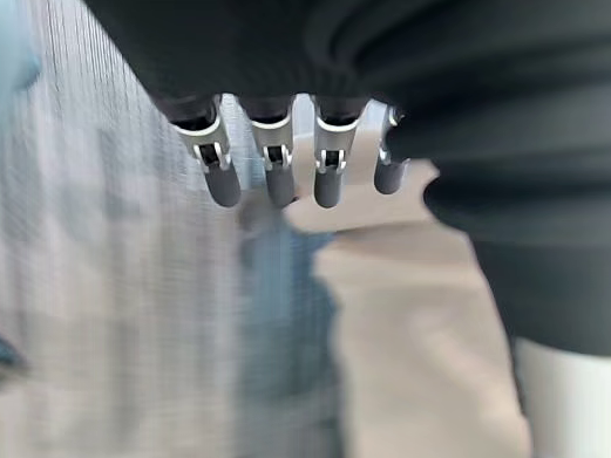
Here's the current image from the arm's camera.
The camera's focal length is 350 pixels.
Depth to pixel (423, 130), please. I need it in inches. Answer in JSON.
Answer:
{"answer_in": 2.5}
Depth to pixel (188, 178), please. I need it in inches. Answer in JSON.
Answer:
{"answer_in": 22.9}
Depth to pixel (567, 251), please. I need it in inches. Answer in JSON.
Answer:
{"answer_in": 2.4}
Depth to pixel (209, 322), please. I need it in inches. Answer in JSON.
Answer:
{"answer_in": 24.1}
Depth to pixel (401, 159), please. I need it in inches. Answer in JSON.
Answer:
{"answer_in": 2.9}
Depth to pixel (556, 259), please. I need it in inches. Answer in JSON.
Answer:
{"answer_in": 2.5}
